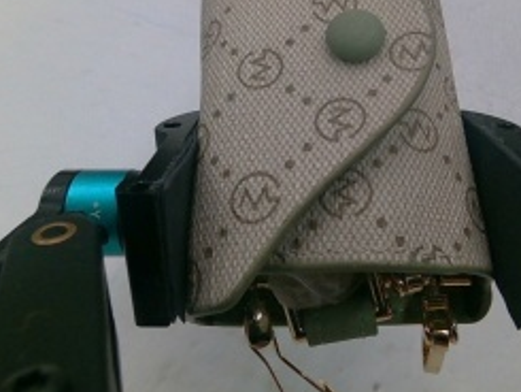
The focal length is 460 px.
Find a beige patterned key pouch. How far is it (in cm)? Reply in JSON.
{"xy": [339, 231], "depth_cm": 6.8}
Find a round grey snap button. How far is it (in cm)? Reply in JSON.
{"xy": [354, 35], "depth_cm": 7.3}
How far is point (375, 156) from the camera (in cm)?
7.2
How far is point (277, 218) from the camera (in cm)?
6.6
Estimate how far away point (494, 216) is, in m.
0.08
